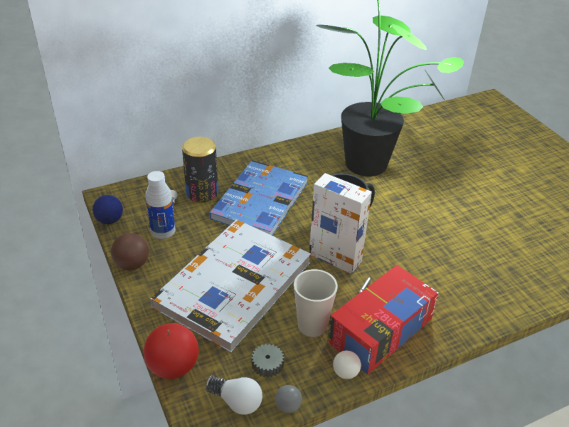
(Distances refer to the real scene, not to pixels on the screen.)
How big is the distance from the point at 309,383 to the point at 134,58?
0.754 m

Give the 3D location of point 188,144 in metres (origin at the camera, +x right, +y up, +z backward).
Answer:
(-0.186, 0.134, -1.268)

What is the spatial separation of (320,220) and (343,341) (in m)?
0.228

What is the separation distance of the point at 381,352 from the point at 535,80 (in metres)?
3.025

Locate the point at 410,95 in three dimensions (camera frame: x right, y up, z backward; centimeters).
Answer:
(33.9, 31.6, -174.8)

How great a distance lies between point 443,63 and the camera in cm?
123.4

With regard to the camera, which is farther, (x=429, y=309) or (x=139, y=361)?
(x=139, y=361)

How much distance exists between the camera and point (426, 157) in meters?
1.466

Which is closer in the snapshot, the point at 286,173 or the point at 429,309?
the point at 429,309

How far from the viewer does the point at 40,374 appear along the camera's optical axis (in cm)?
206.6

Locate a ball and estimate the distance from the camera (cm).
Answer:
[346, 364], 98.6 cm

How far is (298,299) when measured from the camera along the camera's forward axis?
102.1 centimetres

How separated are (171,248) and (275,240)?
0.197 m

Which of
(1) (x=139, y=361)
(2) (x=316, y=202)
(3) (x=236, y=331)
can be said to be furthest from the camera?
(1) (x=139, y=361)

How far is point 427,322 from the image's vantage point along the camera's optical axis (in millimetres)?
1101

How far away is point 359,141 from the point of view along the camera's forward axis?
133.8 centimetres

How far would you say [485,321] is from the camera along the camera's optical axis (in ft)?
3.633

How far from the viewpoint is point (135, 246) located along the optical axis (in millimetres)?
1139
